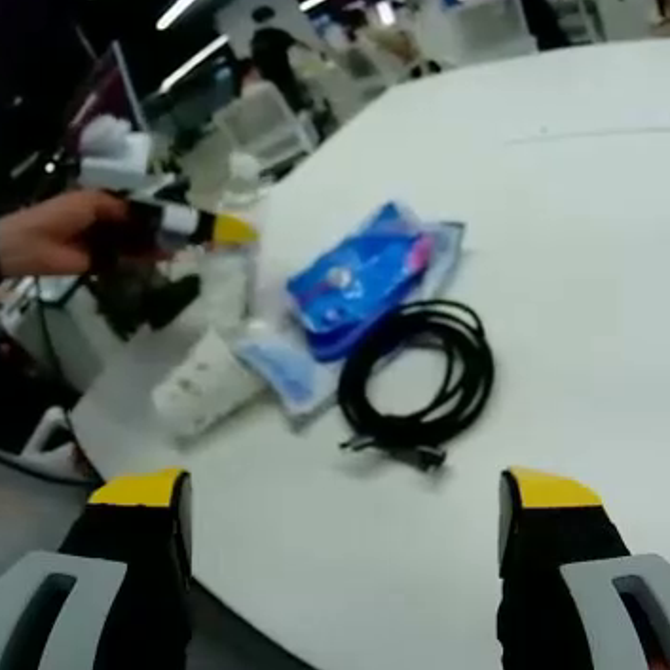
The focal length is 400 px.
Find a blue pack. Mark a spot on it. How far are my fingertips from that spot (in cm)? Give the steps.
Where the fingertips would meet: at (362, 461), depth ≈ 12.8 cm
Blue pack: at (365, 276), depth ≈ 34.0 cm
Ahead = object depth - fingertip depth = 34.0 - 12.8 = 21.2 cm
Right of the fingertips ≈ 2.0 cm
Down from the fingertips ≈ -7.3 cm
Straight-line distance = √(ahead² + right² + down²) = √(21.2² + 2.0² + (-7.3)²) = 22.5 cm
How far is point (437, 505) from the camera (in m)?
0.185
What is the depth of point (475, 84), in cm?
76.9
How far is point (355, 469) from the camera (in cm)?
22.7
